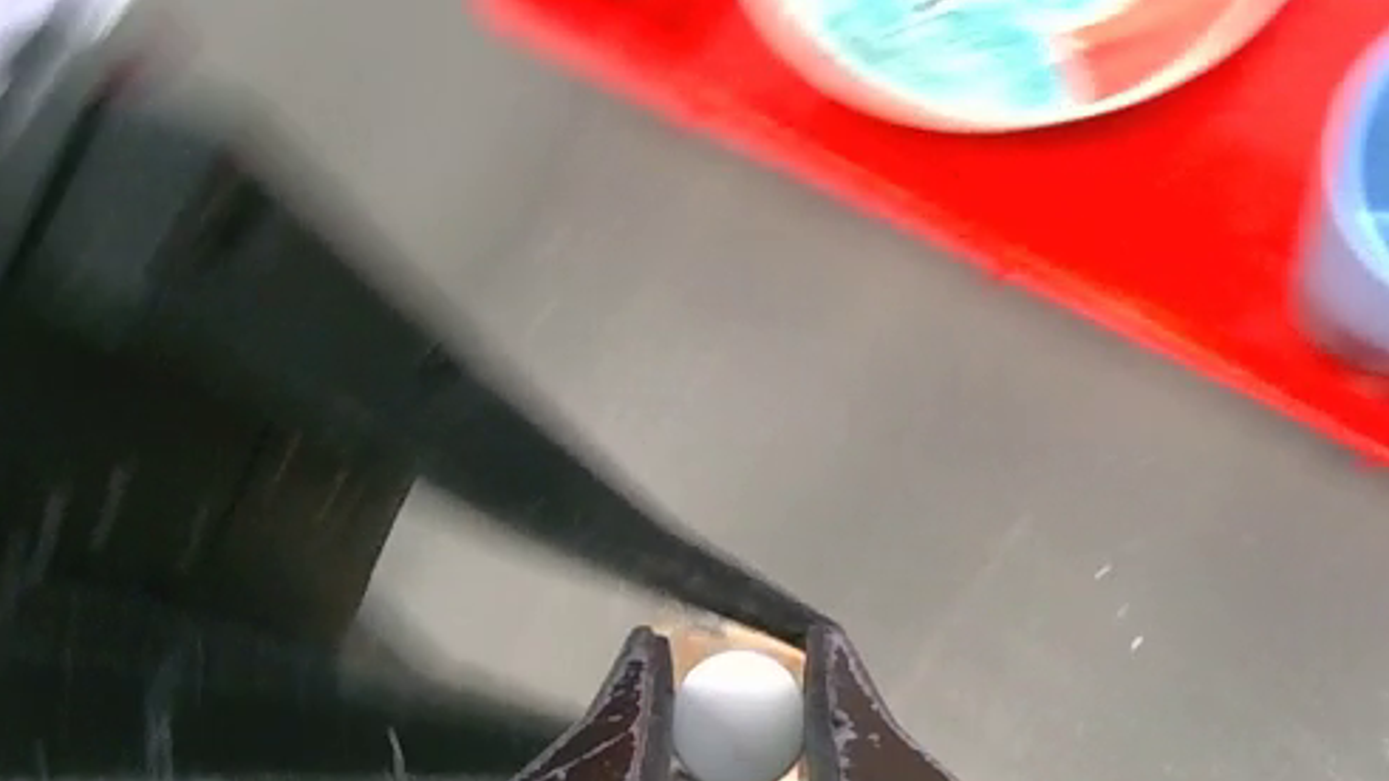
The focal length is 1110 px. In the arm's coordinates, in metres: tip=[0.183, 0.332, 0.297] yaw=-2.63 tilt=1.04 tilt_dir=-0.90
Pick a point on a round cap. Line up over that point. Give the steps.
Round cap: pixel (736, 714)
Where the gripper would land: (951, 658)
Offset right in the image ~ 0.007 m (measured parallel to the ground, though from here the point appears left of the landing spot)
Offset up in the image ~ -0.008 m
Image right, in the arm's axes = (cos(yaw), sin(yaw)) = (cos(-2.63), sin(-2.63)) = (-0.872, -0.490)
Image up, in the arm's axes = (-sin(yaw), cos(yaw)) = (0.490, -0.872)
Move = offset right * image right + offset up * image up = 0.007 * (-0.872, -0.490) + (-0.008) * (0.490, -0.872) = (-0.010, 0.004) m
New position = tip + move = (0.183, 0.332) + (-0.010, 0.004) = (0.173, 0.336) m
Length of the move = sqrt((-0.010)**2 + 0.004**2) = 0.011 m
Lined up already (within 0.02 m)? 0.011 < 0.02, so yes
